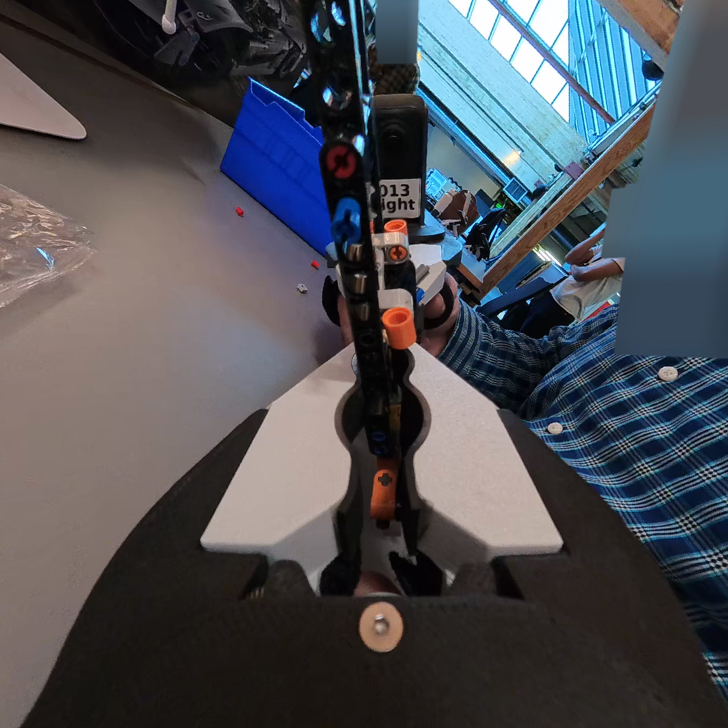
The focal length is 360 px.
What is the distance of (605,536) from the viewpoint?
0.061m

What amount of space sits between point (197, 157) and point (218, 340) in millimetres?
317

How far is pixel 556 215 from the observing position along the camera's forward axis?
140.47 inches

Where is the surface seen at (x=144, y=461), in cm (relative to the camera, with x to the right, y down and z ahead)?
(-9.1, 4.1, 15.4)

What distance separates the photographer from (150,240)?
10.48 inches

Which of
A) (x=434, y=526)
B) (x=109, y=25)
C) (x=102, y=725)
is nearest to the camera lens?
(x=102, y=725)

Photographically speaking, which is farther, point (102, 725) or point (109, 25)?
point (109, 25)

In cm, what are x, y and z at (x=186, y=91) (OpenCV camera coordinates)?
(-26.2, -40.5, 57.1)

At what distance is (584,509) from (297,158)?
46.8 centimetres

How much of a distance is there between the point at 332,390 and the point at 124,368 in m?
0.131

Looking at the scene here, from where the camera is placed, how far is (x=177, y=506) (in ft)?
0.233

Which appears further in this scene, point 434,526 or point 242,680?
point 434,526

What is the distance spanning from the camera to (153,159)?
361mm

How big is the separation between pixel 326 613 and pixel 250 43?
2.460 ft

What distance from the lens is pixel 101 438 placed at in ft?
0.491

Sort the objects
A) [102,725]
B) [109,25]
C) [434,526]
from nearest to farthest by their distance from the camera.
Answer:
[102,725] < [434,526] < [109,25]

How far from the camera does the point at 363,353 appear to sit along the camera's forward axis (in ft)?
0.335

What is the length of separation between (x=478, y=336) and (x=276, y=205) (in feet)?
0.987

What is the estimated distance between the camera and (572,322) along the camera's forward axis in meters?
2.013

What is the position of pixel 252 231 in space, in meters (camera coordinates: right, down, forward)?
(-0.116, -0.138, 0.394)

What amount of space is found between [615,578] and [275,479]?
0.063 m

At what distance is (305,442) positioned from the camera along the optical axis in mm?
85
